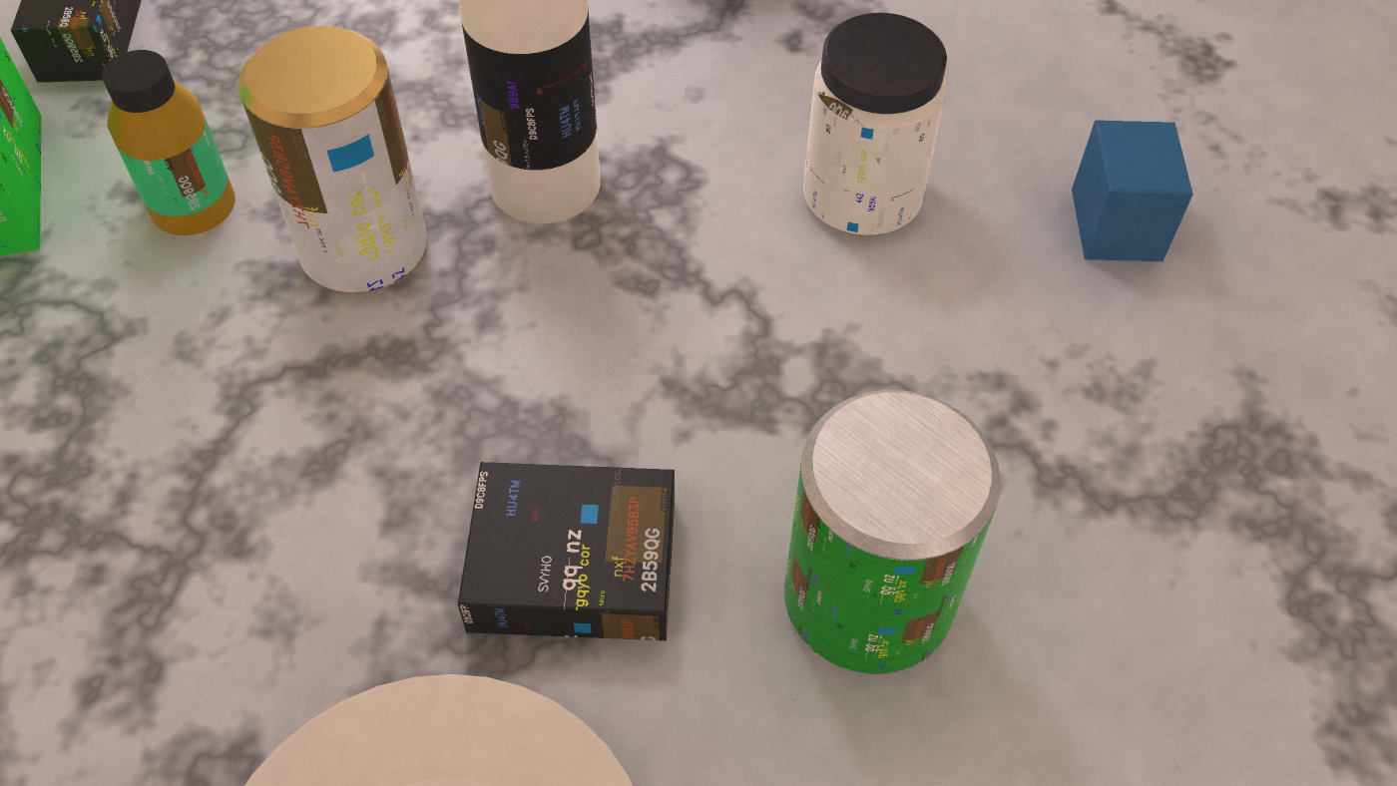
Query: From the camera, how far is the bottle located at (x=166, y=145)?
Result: 0.651 m
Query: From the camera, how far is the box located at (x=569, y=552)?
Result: 0.563 m
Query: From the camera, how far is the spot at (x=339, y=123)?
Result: 0.584 m
